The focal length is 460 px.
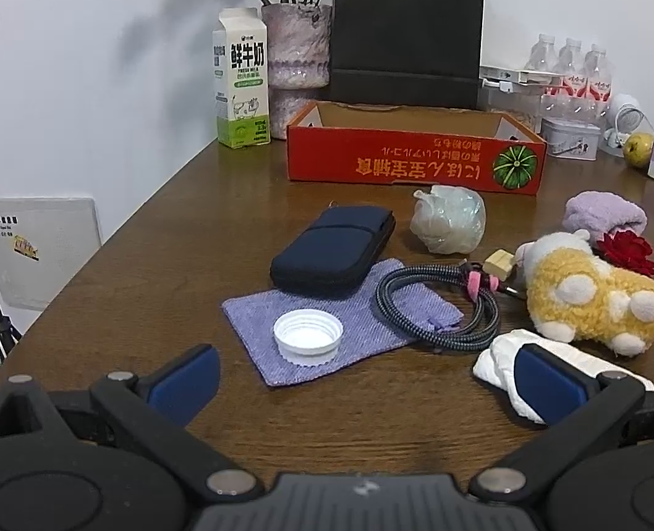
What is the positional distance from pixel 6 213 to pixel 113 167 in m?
0.38

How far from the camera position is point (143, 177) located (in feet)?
3.11

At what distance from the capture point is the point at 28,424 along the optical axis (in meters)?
0.08

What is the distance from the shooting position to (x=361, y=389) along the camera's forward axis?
0.26m

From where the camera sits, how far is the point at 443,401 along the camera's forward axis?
0.24 meters

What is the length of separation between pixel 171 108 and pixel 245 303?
2.306 ft

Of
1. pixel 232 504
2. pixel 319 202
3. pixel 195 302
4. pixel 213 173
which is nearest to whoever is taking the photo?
pixel 232 504

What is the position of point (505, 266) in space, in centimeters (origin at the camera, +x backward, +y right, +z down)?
(-35.9, 14.6, 0.2)

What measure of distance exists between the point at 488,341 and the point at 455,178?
1.039 ft

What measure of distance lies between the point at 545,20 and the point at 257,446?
2.970 ft

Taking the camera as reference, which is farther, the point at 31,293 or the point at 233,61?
the point at 31,293

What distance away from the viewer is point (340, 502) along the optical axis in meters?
0.06

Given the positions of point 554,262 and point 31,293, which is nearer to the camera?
point 554,262

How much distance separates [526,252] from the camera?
0.33m

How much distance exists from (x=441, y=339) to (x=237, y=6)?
2.545 feet

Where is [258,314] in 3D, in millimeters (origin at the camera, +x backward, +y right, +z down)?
(-313, -47, 34)

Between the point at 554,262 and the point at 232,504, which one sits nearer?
the point at 232,504

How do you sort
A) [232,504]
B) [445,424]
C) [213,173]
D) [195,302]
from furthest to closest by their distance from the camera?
[213,173]
[195,302]
[445,424]
[232,504]

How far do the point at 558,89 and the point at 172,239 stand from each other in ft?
2.44

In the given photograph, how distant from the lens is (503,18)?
0.75 metres

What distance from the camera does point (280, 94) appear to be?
74.7cm

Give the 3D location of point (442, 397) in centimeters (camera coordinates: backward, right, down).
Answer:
(-24.7, 6.4, 7.5)

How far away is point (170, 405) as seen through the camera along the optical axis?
0.11 meters
